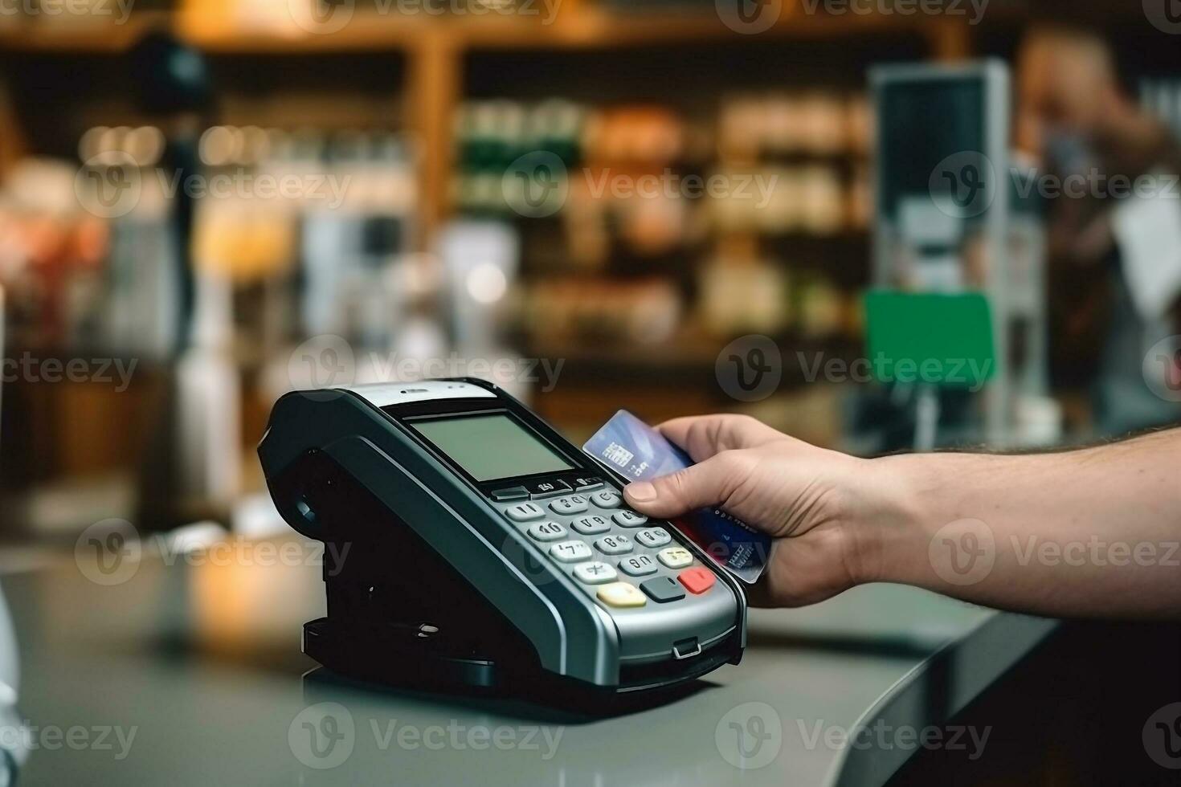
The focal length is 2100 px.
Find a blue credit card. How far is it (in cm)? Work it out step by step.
Position in the image: (696, 525)
Endpoints: (603, 424), (762, 572)
Apparent size = √((762 − 603)² + (572 − 424)²) = 217 px
Actual size ≈ 8.1 cm
Distance from the camera = focal length × actual size ÷ apparent size = 2100 × 8.1 ÷ 217 = 78.4 cm
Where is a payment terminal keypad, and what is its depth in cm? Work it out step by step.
Position in the image: (608, 544)
Endpoints: (492, 492), (700, 593)
Apparent size = √((700 − 492)² + (593 − 492)²) = 231 px
Actual size ≈ 7.9 cm
Distance from the camera = focal length × actual size ÷ apparent size = 2100 × 7.9 ÷ 231 = 71.8 cm
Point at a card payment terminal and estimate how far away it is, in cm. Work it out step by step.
Position in the image: (485, 548)
Endpoints: (259, 450), (737, 658)
Apparent size = √((737 − 259)² + (658 − 450)²) = 521 px
Actual size ≈ 17.8 cm
Distance from the camera = focal length × actual size ÷ apparent size = 2100 × 17.8 ÷ 521 = 71.7 cm
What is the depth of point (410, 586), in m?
0.722
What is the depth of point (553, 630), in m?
0.681
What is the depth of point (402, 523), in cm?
71.2
